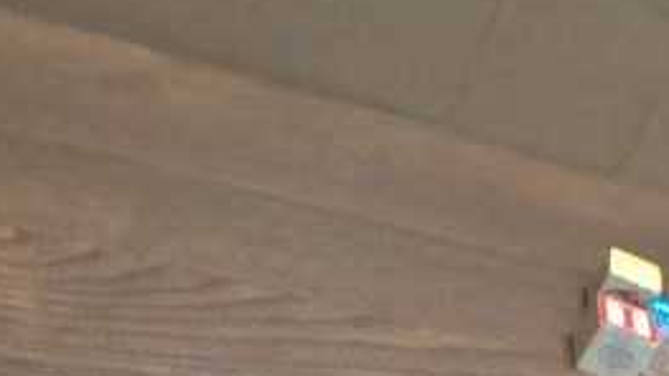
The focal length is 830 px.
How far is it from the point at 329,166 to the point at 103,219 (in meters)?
0.168

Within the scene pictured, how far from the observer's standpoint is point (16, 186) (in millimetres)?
409

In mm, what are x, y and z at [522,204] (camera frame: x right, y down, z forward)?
(128, 11, 569)

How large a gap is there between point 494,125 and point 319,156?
6.85 inches

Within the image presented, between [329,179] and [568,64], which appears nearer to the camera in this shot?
[329,179]

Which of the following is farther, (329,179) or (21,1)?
(21,1)

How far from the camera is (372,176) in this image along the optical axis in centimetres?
53.5

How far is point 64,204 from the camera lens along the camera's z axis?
0.409 meters

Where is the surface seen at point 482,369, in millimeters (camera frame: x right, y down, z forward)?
(71, 88, 399)

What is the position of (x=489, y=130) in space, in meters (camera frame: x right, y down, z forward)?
(0.120, -0.044, 0.647)

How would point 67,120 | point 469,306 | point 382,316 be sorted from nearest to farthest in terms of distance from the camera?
point 382,316, point 469,306, point 67,120

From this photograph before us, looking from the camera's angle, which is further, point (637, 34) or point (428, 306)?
point (637, 34)

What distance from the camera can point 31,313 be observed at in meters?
0.338

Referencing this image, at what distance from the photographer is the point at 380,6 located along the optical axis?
0.598 meters

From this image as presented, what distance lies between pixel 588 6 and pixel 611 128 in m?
0.102

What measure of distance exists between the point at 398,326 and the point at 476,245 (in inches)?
4.41

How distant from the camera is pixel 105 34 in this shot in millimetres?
605

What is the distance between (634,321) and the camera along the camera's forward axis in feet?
1.378

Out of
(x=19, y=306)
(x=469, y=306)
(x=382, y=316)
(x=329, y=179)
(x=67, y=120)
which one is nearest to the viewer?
(x=19, y=306)

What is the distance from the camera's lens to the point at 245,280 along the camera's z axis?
0.401m

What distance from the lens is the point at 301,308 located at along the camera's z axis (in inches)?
15.63

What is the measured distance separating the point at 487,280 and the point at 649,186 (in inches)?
10.41
